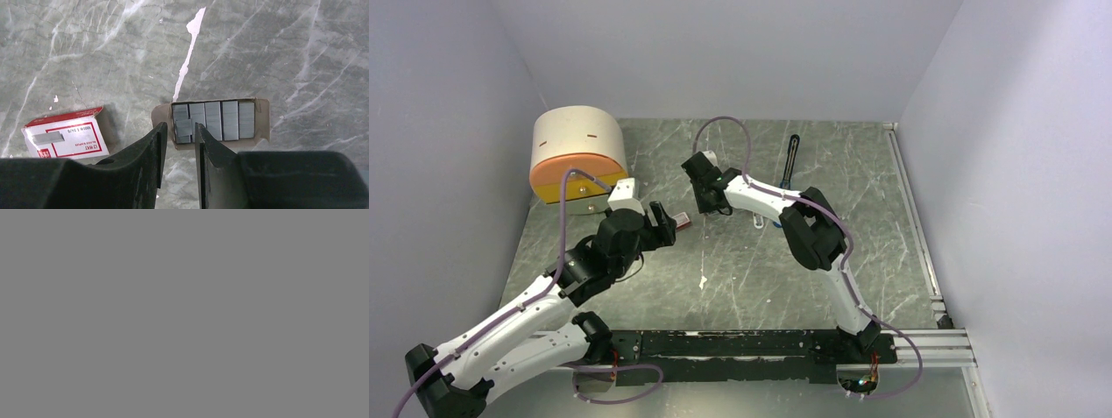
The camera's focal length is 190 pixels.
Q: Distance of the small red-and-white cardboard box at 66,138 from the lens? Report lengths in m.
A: roughly 0.158 m
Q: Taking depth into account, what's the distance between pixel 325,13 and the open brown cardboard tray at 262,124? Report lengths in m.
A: roughly 0.096 m
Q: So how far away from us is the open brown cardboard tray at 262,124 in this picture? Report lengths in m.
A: roughly 0.162 m
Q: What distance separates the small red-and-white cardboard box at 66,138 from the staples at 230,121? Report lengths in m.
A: roughly 0.139 m
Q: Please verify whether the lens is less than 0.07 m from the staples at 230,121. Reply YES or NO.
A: NO
